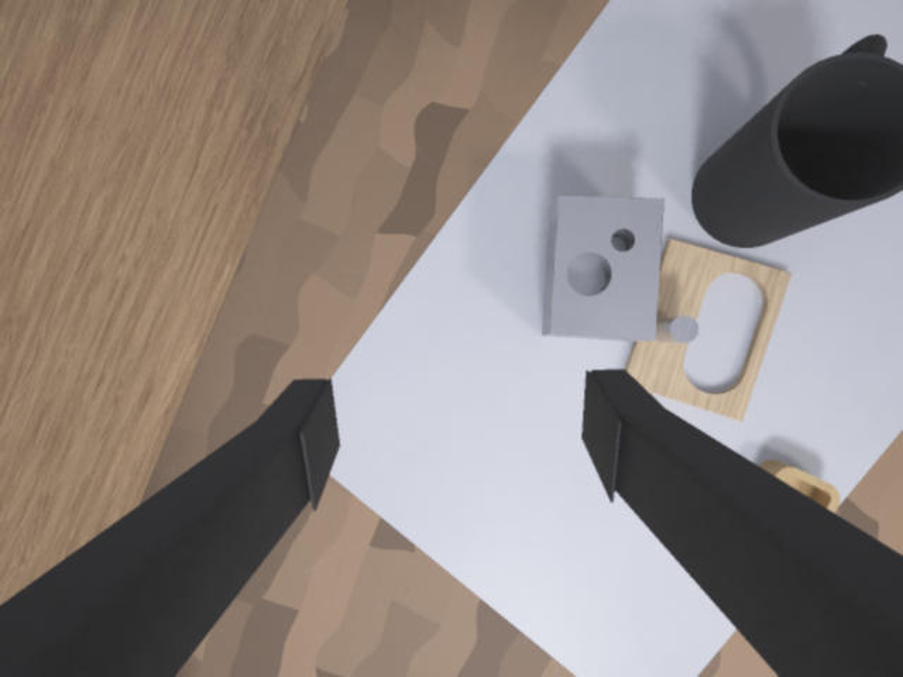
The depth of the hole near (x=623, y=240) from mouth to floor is 2.4 centimetres.
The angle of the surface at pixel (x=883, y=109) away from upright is 0 degrees.
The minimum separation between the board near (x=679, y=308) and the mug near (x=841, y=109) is 0.8 centimetres.
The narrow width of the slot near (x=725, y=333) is 4.3 centimetres.
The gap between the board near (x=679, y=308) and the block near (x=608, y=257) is 0.5 centimetres.
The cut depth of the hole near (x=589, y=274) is 2.1 centimetres.
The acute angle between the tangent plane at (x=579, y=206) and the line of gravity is 90 degrees.
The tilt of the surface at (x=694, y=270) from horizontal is 0 degrees.
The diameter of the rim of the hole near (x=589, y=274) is 2.7 centimetres.
